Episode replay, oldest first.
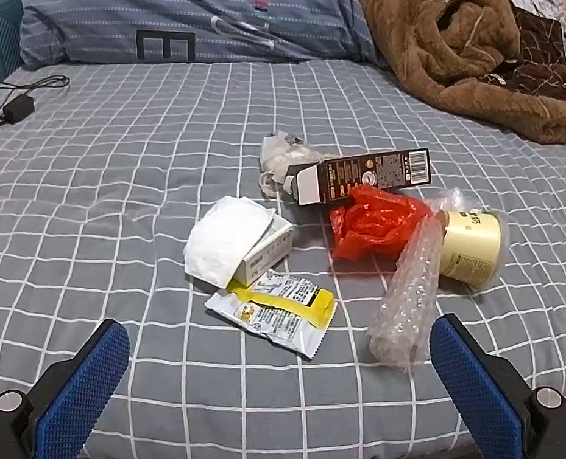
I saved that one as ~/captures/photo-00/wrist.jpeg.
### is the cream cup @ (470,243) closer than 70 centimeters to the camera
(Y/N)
Y

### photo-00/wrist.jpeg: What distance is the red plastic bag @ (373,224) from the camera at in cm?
It's roughly 35.3 centimeters from the lens.

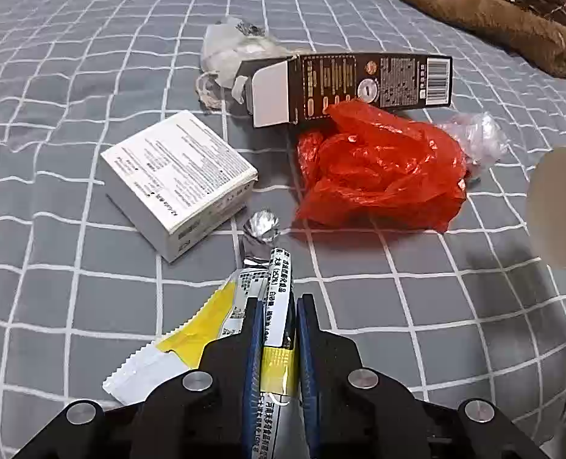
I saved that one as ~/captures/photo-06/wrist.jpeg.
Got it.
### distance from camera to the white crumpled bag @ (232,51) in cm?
That's 30.4 centimeters.

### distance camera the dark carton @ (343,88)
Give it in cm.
22.7 centimeters or so.

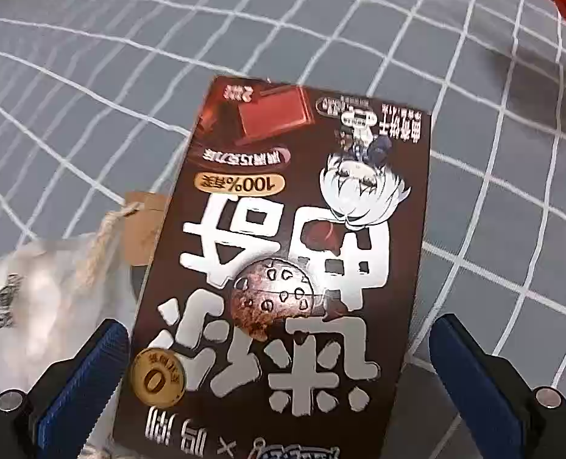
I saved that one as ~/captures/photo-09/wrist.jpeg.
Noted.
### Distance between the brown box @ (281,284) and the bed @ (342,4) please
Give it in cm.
approx 20.2 centimeters

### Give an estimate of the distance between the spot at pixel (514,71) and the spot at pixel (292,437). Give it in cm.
Estimated: 23.6 centimeters.

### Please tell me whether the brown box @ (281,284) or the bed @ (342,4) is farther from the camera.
The bed, I'd say.

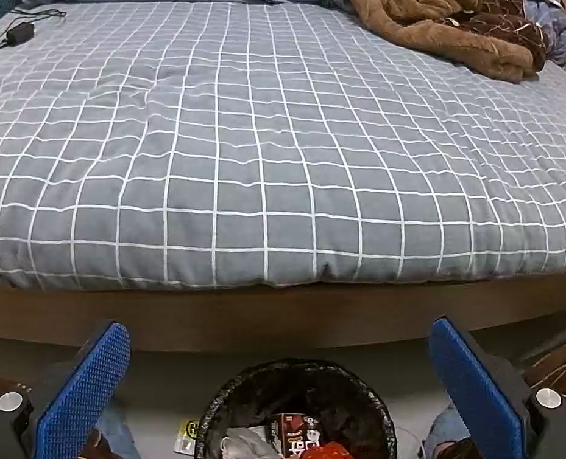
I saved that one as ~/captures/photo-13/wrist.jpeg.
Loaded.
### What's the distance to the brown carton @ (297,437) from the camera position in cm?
That's 56.9 centimeters.

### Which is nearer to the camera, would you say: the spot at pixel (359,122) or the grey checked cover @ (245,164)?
That's the grey checked cover @ (245,164).

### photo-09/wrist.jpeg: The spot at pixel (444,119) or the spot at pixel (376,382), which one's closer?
The spot at pixel (376,382) is closest.

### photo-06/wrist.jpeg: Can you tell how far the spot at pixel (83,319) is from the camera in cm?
Looks like 17.5 centimeters.

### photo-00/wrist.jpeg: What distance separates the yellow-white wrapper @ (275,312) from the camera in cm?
Maybe 32.8 centimeters.

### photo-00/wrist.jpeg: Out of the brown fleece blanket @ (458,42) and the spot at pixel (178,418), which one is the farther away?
The brown fleece blanket @ (458,42), by depth.

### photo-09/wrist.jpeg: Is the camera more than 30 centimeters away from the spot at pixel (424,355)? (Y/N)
N

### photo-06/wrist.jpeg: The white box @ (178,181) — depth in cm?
Its depth is about 20.1 centimeters.

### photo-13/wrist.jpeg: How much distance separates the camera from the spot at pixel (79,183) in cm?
Somewhere near 35.1 centimeters.

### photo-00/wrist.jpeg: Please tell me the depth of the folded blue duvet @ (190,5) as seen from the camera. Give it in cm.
Maybe 77.7 centimeters.

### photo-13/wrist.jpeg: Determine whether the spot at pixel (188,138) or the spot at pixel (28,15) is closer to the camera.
The spot at pixel (188,138), I think.

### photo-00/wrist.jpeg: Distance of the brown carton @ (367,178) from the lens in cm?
Approximately 39.4 centimeters.

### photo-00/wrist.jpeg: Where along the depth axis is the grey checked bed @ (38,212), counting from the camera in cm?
Depth: 40.6 centimeters.

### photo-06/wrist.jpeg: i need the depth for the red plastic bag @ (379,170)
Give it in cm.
Depth: 19.9 centimeters.

